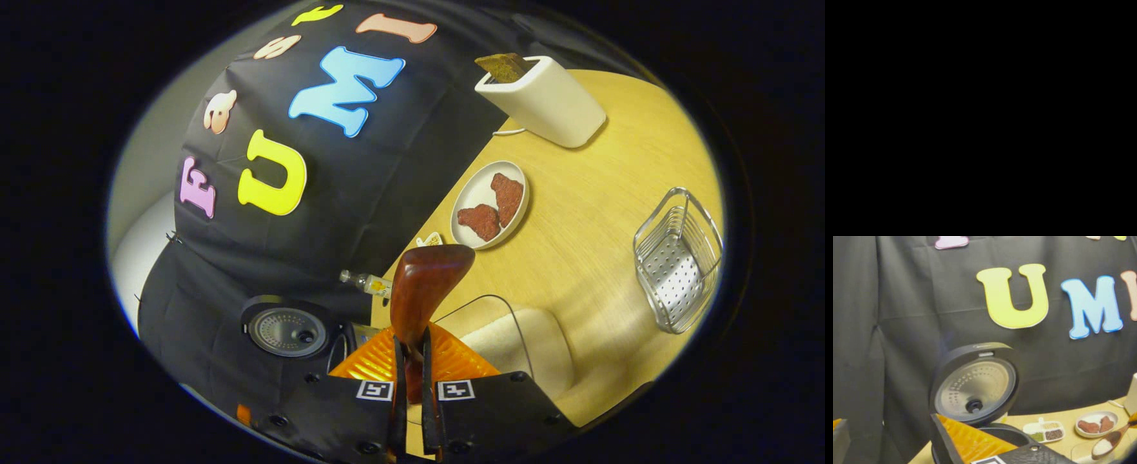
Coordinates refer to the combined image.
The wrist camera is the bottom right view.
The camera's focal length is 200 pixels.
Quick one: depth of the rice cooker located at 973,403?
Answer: 21.3 inches.
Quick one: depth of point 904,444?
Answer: 42.1 inches.
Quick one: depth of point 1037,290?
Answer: 36.4 inches.
